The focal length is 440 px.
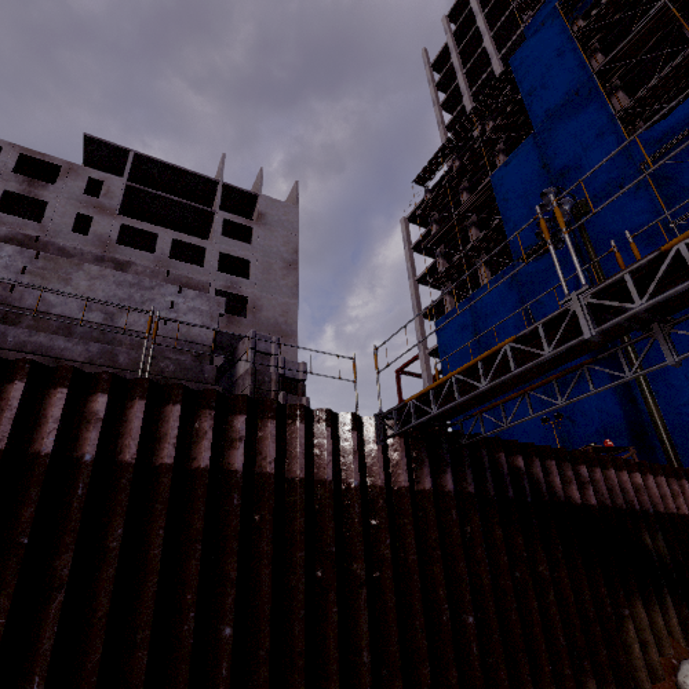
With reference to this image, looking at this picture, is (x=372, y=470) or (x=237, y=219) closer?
(x=372, y=470)

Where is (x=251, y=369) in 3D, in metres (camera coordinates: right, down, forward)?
(-1.67, 0.47, 7.70)

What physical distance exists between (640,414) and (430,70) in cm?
5203

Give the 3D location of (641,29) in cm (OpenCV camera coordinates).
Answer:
(1599, -1703, 2596)

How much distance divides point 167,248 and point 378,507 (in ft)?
111

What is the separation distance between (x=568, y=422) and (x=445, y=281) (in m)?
17.1

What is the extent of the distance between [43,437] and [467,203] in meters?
35.5

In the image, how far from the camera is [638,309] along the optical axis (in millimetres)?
4405

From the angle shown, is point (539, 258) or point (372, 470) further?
point (539, 258)

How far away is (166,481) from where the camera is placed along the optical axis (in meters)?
5.76

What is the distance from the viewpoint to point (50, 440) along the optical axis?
530 cm

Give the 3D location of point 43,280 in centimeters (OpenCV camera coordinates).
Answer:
(-490, -103, 687)

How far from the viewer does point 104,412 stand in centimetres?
577

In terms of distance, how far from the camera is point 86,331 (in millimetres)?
6854

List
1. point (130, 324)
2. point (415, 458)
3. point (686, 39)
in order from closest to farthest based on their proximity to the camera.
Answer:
1. point (130, 324)
2. point (415, 458)
3. point (686, 39)

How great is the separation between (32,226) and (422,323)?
31953 mm

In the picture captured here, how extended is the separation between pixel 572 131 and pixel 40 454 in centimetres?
3180

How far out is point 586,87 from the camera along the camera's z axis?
27797mm

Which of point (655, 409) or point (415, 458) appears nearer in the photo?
point (415, 458)

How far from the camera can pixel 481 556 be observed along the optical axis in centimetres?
777

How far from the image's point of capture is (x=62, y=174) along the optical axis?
34.1 meters

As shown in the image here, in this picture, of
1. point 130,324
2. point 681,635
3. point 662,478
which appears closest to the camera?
point 130,324

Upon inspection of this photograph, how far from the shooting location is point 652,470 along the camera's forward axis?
11.7 metres
